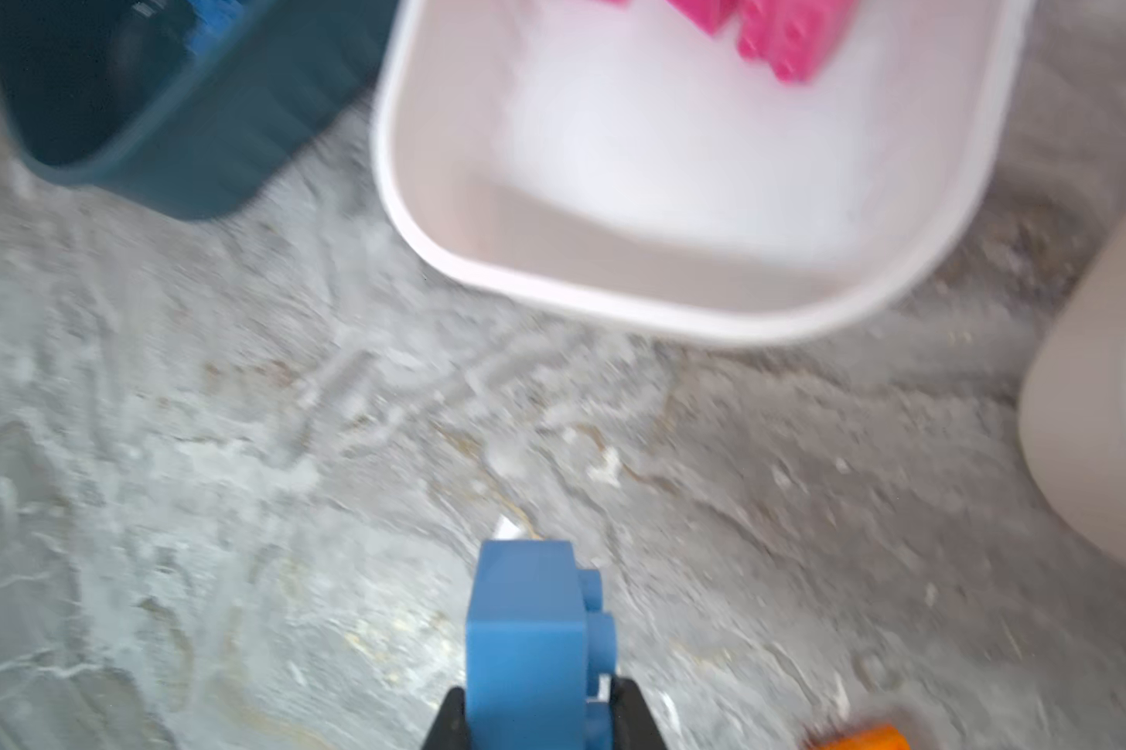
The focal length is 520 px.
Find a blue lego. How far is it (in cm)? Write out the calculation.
Location: (540, 634)
Endpoints: (465, 715), (608, 716)
Apparent size = sqrt((608 - 465)**2 + (716 - 715)**2) = 143 px
Real size ~ 2.3 cm
Depth = focal length * real size / apparent size = 520 * 2.3 / 143 = 8.4 cm
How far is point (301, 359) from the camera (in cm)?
24.3
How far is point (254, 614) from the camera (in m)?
0.24
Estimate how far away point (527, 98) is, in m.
0.22
